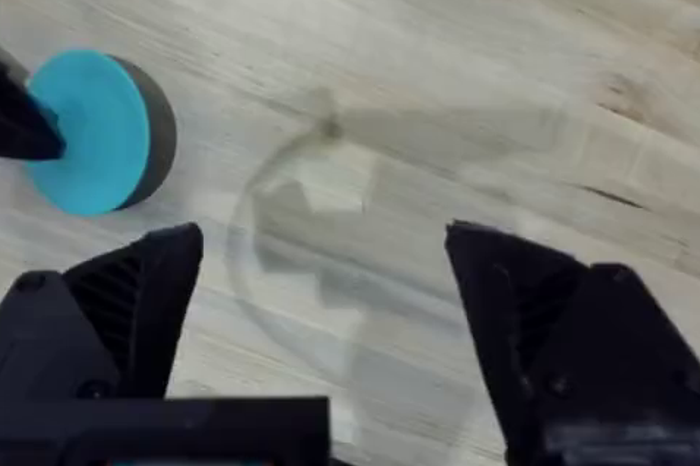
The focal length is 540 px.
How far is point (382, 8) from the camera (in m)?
0.386
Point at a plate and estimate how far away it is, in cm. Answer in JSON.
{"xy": [97, 129], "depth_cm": 38.7}
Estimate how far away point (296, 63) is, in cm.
39.1
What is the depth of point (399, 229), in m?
0.409
